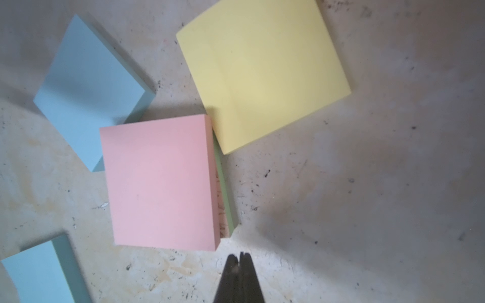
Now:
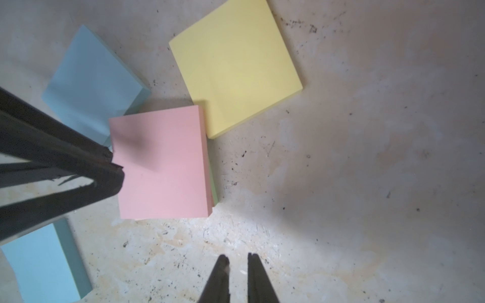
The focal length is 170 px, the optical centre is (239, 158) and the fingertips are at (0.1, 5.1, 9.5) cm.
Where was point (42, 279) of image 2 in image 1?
[43, 297]
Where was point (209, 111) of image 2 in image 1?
[221, 122]
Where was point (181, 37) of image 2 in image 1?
[190, 27]
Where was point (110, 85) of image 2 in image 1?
[108, 87]
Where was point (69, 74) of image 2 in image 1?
[63, 75]
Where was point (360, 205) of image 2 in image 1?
[420, 247]
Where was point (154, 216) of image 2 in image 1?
[151, 244]
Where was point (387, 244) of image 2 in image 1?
[456, 300]
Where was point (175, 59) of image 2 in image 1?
[184, 55]
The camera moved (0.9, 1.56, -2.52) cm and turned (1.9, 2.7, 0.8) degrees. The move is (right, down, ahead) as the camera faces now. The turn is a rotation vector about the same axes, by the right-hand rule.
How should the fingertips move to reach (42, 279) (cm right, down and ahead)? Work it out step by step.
Match in image 1: (43, 297)
Lens distortion: small
Without the rotation = (43, 297) rotated by (-1.9, -2.7, -0.8) degrees = (19, 319)
Shift in y = 319 − 279 = 40 px
Pixels from centre = 319 − 158 = 161 px
Depth = (focal length × move down − pixels from centre × move ahead) / shift = (170 × 1.56 − 161 × (-2.52)) / 40 = (265.2 − (-405.72)) / 40 = 670.92 / 40 = 16.8 cm
Right of the camera ≈ -19.6 cm
Down from the camera ≈ 11.1 cm
Offset = (right, down, depth) − fingertips = (-19.6, 11.1, 16.8) − (0.1, 5.1, 9.5) = (-19.7, 6.0, 7.3) cm
Is that point where the fingertips would close? no
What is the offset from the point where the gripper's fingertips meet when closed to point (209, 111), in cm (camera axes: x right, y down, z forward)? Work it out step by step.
Match in image 1: (221, 122)
Lens distortion: small, but non-square pixels can throw off triangulation
Depth by eye ≈ 12.8 cm
Right of the camera ≈ -2.2 cm
Down from the camera ≈ -3.3 cm
Offset = (right, down, depth) − fingertips = (-2.2, -3.3, 12.8) − (0.1, 5.1, 9.5) = (-2.3, -8.4, 3.3) cm
Is that point where the fingertips would close? no
